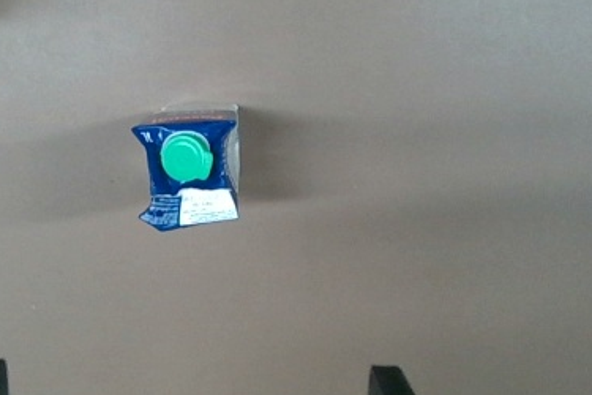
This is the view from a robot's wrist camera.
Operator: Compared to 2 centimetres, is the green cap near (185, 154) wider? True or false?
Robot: true
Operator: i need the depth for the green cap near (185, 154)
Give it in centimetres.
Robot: 39.7 centimetres
